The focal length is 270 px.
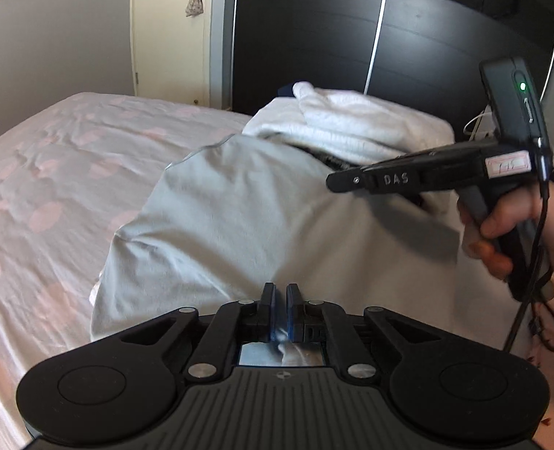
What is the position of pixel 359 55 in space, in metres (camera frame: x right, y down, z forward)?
(0.422, -0.878, 1.157)

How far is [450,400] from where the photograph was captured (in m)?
0.041

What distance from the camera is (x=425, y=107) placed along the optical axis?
1.118 metres

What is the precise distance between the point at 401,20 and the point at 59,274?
1.497m

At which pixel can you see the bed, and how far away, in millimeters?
(63,173), 387 millimeters

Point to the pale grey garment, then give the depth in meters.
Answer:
[223,216], 0.204 meters

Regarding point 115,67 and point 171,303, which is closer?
point 171,303

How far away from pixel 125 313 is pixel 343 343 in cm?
15.2

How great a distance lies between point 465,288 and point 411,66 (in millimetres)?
1207

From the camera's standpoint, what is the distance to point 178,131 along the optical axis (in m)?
0.506

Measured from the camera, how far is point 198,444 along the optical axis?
36mm

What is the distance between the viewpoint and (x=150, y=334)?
2.96 inches

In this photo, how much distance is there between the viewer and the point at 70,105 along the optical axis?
68.6cm

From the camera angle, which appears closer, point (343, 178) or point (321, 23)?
point (343, 178)

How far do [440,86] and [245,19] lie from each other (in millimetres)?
1177

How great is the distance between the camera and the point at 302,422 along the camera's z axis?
4.3cm

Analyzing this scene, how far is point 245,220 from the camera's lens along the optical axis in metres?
0.203

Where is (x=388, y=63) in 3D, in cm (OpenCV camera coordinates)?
(54.7, -79.8, 108.2)

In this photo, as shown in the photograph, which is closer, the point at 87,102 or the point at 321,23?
the point at 87,102
